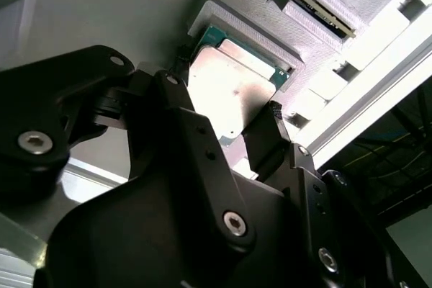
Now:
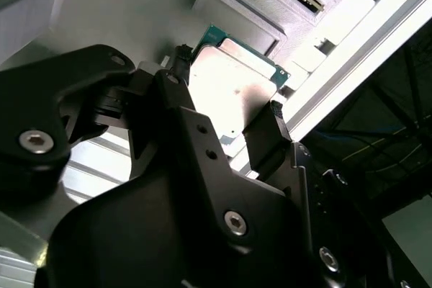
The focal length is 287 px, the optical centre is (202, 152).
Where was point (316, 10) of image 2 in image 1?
[344, 35]
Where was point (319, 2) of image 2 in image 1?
[348, 26]
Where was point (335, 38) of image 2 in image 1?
[359, 63]
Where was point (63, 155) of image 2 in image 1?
on the gripper
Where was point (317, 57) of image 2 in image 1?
[337, 82]
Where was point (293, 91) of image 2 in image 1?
[308, 120]
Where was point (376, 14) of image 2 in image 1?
[410, 36]
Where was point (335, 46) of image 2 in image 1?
[358, 71]
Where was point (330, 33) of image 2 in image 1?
[354, 57]
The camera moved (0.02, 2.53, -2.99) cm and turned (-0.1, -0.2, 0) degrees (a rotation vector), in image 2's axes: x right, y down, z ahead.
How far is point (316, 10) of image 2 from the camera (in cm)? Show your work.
Same point in image 1: (344, 35)
Lens distortion: small
With the camera's turn undone = (344, 35) rotated by (0.1, 0.2, 0) degrees = (345, 34)
Disparity in x = 345 − 316 = 29 px
Pixels from centre = 345 − 202 = 143 px
Depth = (focal length × move right − pixels from centre × move ahead) / disparity = (287 × 0.02 − 143 × (-2.99)) / 29 = (5.74 − (-427.57)) / 29 = 433.31 / 29 = 14.9 cm
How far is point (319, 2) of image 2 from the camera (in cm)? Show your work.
Same point in image 1: (348, 26)
Lens distortion: small
With the camera's turn undone = (348, 26) rotated by (0.1, 0.2, 0) degrees = (349, 25)
Disparity in x = 349 − 319 = 30 px
Pixels from centre = 349 − 202 = 147 px
Depth = (focal length × move right − pixels from centre × move ahead) / disparity = (287 × 0.02 − 147 × (-2.99)) / 30 = (5.74 − (-439.53)) / 30 = 445.27 / 30 = 14.8 cm
